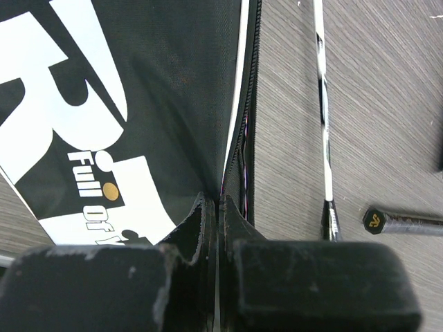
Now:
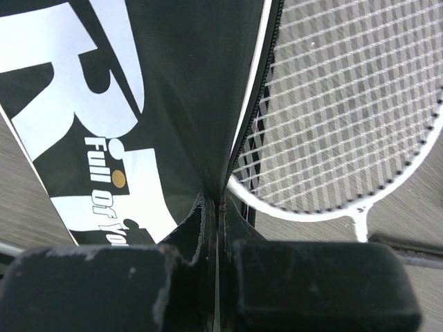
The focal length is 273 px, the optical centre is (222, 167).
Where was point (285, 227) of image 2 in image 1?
[284, 205]
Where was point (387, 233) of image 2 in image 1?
[384, 203]
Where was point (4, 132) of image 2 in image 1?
out of view
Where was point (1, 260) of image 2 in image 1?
out of view
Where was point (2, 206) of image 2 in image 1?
out of view
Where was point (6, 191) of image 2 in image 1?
out of view
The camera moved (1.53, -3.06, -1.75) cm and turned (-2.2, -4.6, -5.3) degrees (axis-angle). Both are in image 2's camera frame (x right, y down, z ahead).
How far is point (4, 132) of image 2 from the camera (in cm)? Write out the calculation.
Same point in image 1: out of view, so can't triangulate
Depth ≈ 19.7 cm
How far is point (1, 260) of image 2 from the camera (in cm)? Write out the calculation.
Same point in image 1: out of view, so can't triangulate
Depth ≈ 23.2 cm
